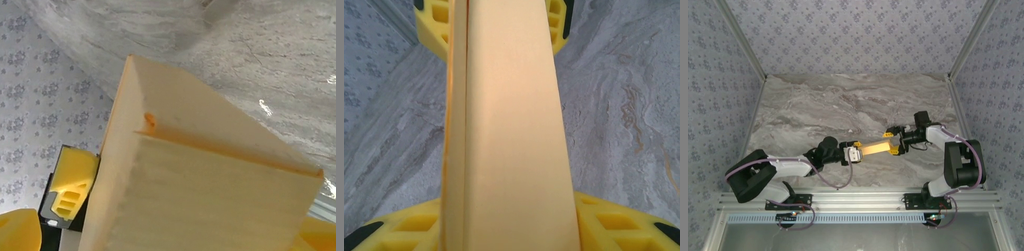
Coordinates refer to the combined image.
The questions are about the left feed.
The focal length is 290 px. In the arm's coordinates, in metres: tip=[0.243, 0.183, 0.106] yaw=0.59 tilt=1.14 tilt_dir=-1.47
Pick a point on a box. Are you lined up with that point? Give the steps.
Box: at (195, 192)
Spot straight below the gripper: (324, 21)
Gap right in the image: about 0.000 m
Gap up in the image: about 0.039 m, after correcting for the viewing angle (in raw pixels, the point is below the landing spot)
Image right, in the arm's axes = (cos(yaw), sin(yaw)) = (cos(0.59), sin(0.59)) = (0.831, 0.556)
Image up, in the arm's axes = (-sin(yaw), cos(yaw)) = (-0.556, 0.831)
Move = gap right * image right + gap up * image up = 0.000 * (0.831, 0.556) + 0.039 * (-0.556, 0.831) = (-0.022, 0.032) m
Goal = tip + move = (0.243, 0.183) + (-0.022, 0.032) = (0.221, 0.215) m
Distance to move = sqrt((-0.022)^2 + 0.032^2) = 0.039 m
Lined up (within 0.02 m)? 0.039 >= 0.02, so no
